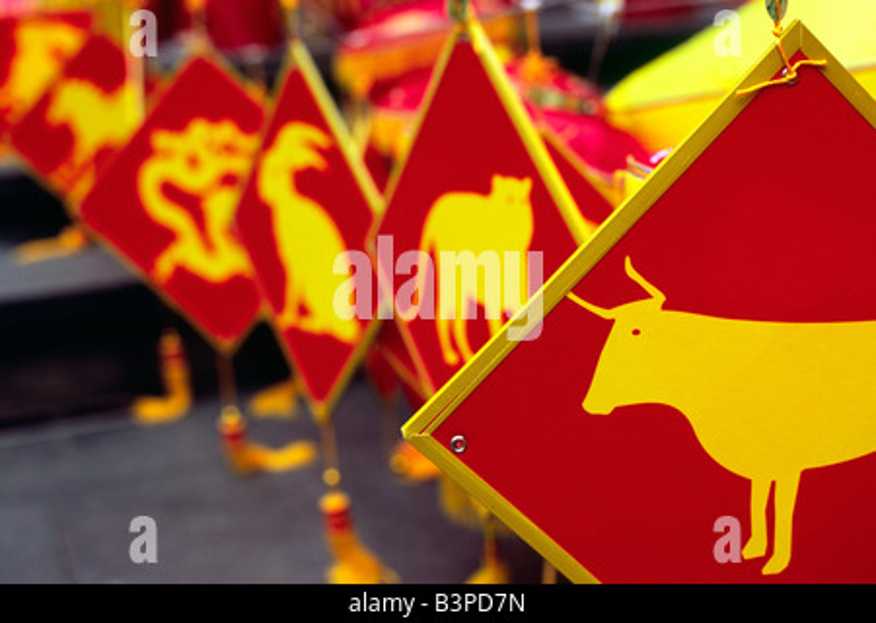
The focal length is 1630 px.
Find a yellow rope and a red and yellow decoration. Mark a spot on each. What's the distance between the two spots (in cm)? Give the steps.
Yellow rope: at (787, 65), depth: about 116.3 cm
Red and yellow decoration: at (472, 195), depth: about 141.1 cm
Gap across the image: about 23.3 cm
Depth gap = 141.1 - 116.3 = 24.8 cm
Total distance = sqrt(gap across the image^2 + depth gap^2) = sqrt(23.3^2 + 24.8^2) = 34.0 cm
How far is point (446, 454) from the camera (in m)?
1.221
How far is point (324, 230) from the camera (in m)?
1.718
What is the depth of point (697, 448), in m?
1.229
